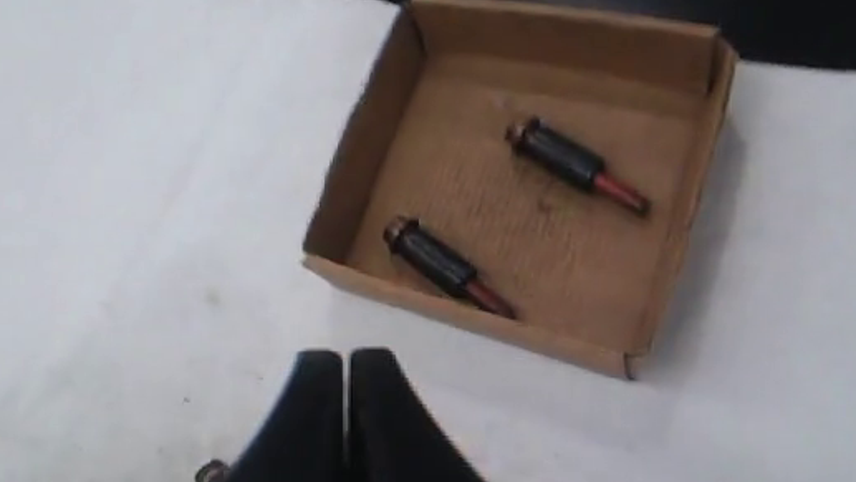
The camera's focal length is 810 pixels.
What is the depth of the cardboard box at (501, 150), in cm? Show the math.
Physical size ≈ 16.7 cm
Edges: (357, 106), (695, 211)
Size in pixels = √((695 − 357)² + (211 − 106)²) = 354 px
Depth = focal length × physical size / size in pixels = 810 × 16.7 / 354 = 38.2 cm
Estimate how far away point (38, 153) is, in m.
0.53
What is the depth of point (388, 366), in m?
0.11
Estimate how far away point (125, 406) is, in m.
0.43
